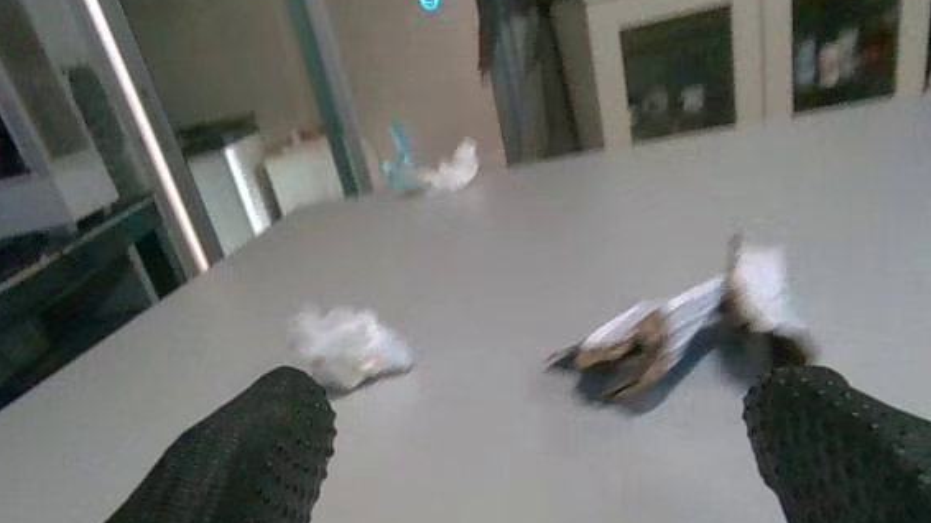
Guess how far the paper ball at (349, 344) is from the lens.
14.4 inches
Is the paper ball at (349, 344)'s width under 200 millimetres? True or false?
true
